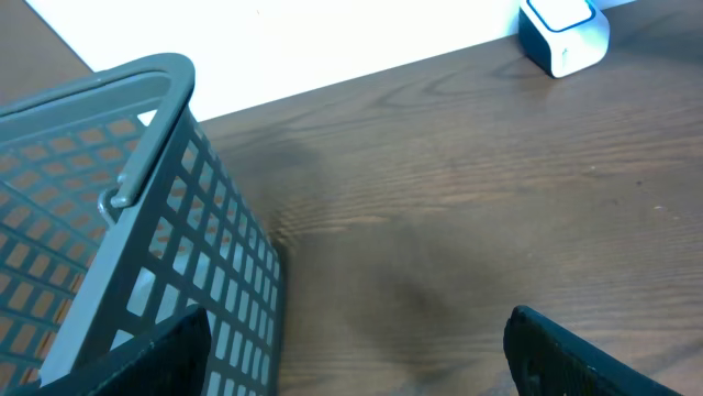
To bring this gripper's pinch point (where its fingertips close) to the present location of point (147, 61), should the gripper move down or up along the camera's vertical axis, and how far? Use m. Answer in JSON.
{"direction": "up", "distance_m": 0.149}

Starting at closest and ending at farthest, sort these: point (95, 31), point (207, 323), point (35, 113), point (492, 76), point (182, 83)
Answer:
point (207, 323)
point (182, 83)
point (35, 113)
point (492, 76)
point (95, 31)

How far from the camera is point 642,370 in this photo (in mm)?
304

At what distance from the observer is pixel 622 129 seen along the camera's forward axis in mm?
455

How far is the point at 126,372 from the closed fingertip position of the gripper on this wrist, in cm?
5.1

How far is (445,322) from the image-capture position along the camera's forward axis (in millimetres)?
375

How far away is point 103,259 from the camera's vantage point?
0.170 meters

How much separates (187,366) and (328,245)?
1.290 feet

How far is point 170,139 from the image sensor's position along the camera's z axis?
22.4 cm

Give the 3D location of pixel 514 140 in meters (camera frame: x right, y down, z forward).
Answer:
(0.223, -0.081, 0.494)

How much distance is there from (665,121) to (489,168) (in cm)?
22.0

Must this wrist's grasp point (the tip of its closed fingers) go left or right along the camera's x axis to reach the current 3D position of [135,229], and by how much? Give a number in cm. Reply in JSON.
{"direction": "left", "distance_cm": 11.3}

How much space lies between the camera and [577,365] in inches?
2.55

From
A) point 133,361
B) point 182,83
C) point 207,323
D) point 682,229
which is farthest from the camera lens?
point 682,229

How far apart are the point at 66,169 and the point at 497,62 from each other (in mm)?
631

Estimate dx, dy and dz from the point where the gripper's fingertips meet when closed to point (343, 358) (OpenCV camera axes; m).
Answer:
(-0.011, 0.138, 0.288)

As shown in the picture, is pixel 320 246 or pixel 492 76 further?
pixel 492 76

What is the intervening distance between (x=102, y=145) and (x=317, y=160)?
304 millimetres

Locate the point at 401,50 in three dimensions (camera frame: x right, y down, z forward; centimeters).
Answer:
(8.9, -27.8, 66.8)

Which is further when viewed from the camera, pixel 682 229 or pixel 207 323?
pixel 682 229

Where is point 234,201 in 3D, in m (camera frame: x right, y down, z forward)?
(-0.113, 0.003, 0.336)

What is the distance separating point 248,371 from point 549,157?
429mm

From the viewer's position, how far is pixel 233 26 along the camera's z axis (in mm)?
630

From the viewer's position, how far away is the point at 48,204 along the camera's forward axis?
39.5 cm

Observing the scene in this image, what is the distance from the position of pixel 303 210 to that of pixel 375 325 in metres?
0.206

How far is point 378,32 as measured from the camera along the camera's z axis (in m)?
0.643

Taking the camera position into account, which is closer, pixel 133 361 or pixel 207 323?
pixel 133 361
